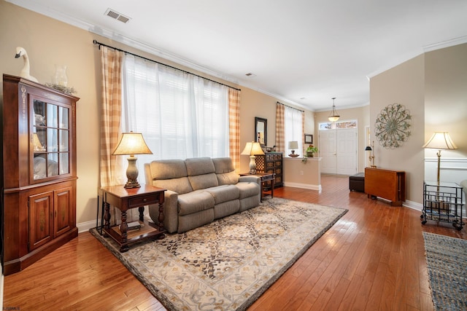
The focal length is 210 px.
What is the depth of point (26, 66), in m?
2.131
